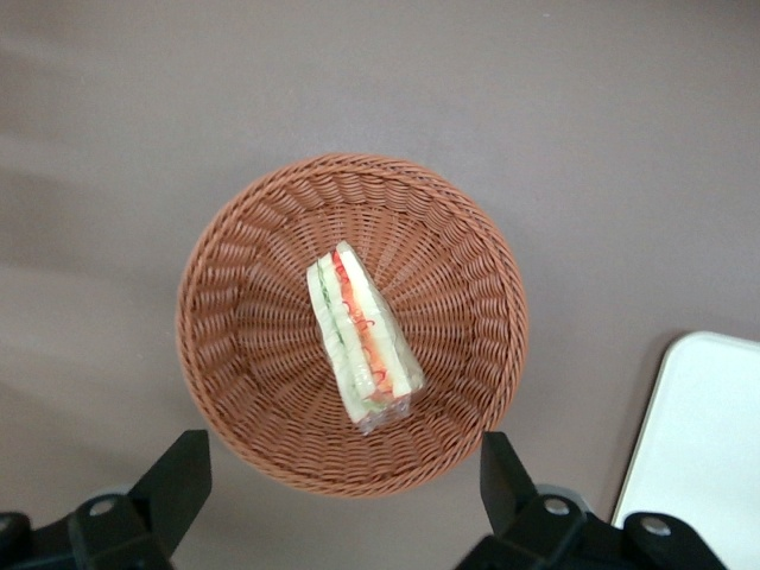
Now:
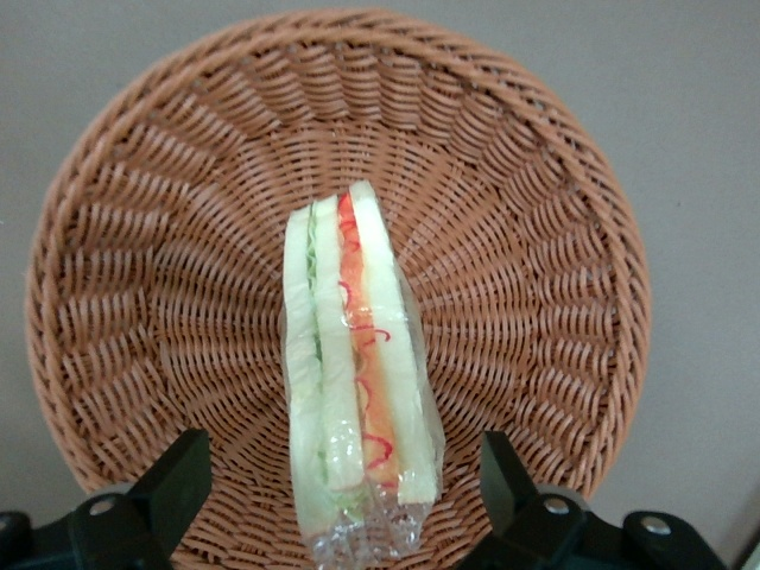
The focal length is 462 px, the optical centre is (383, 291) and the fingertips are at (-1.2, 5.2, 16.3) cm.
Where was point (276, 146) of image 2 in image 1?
[288, 232]
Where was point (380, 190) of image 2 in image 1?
[354, 242]
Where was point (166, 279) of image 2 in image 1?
[245, 324]
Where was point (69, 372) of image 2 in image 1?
[209, 388]
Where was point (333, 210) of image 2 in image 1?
[330, 262]
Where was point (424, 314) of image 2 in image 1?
[398, 306]
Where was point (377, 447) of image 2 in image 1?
[379, 375]
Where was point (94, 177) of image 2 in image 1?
[199, 279]
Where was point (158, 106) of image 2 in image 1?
[223, 233]
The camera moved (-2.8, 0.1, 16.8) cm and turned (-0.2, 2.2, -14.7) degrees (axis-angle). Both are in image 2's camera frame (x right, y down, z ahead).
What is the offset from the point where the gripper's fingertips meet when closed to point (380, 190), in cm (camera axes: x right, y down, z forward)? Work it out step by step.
Same point in image 1: (354, 242)
Lens distortion: small
Corrected for the turn = (354, 242) rotated by (0.2, -2.2, 14.7) degrees = (350, 232)
Parallax in y = 232 - 190 = 42 px
Pixels from centre = 232 - 291 = -59 px
Depth = (focal length * move down - pixels from centre * move ahead) / parallax = (462 * 0.1 - (-59) * 16.8) / 42 = (46.2 - (-991.2)) / 42 = 1037.4 / 42 = 24.7 cm
Right of the camera = (x - centre x) * depth / focal length = (380 - 383) * 24.7 / 462 = -0.2 cm
Down from the camera = (y - centre y) * depth / focal length = (190 - 291) * 24.7 / 462 = -5.4 cm
Offset = (right, down, depth) - fingertips = (-0.2, -5.4, 24.7) - (-1.2, 5.2, 16.3) = (1.0, -10.6, 8.4) cm
Between the fingers? no
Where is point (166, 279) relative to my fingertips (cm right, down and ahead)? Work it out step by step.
Same point in image 1: (245, 324)
Lens distortion: small
Corrected for the turn = (245, 324) rotated by (0.2, -2.2, 14.7) degrees = (222, 284)
Parallax in x = 222 - 166 = 56 px
Pixels from centre = 222 - 383 = -161 px
Depth = (focal length * move right - pixels from centre * move ahead) / parallax = (462 * (-2.8) - (-161) * 16.8) / 56 = (-1293.6 - (-2704.8)) / 56 = 1411.2 / 56 = 25.2 cm
Right of the camera = (x - centre x) * depth / focal length = (166 - 383) * 25.2 / 462 = -11.8 cm
Down from the camera = (y - centre y) * depth / focal length = (279 - 291) * 25.2 / 462 = -0.7 cm
Offset = (right, down, depth) - fingertips = (-11.8, -0.7, 25.2) - (-1.2, 5.2, 16.3) = (-10.6, -5.9, 8.9) cm
Between the fingers? no
